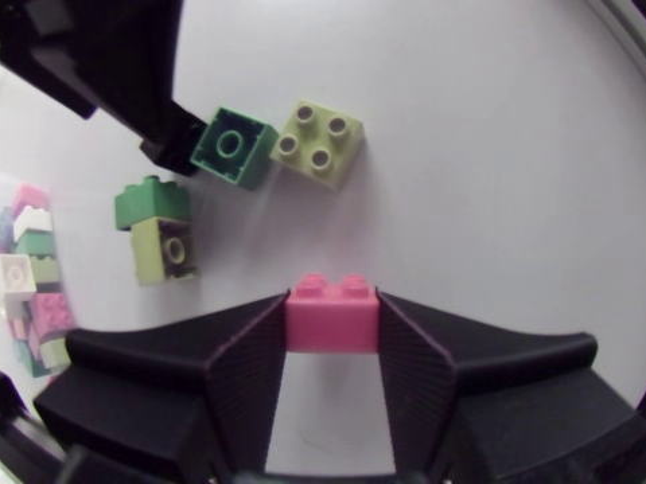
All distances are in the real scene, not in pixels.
- measured distance point (582, 225) to point (306, 311): 14 cm
- farther target (point (306, 311), point (151, 200)): point (151, 200)
- point (222, 61) camera distance: 16 cm
- point (288, 214) camera distance: 15 cm
- point (533, 113) depth (from camera): 12 cm
- point (582, 225) camera range: 11 cm
- Euclidean distance point (151, 200) to point (533, 113): 20 cm
